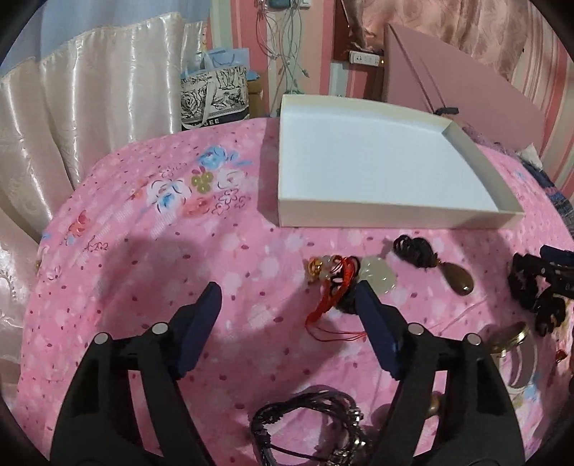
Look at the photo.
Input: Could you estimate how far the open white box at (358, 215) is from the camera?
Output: 0.174 m
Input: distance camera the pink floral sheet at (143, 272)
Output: 0.148 m
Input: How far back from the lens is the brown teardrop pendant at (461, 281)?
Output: 0.144 m
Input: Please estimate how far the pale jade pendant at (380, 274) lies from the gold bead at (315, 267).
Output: 0.050 m
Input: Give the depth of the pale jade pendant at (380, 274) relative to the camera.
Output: 0.153 m
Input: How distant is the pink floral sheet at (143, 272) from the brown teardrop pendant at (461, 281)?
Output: 0.264 m
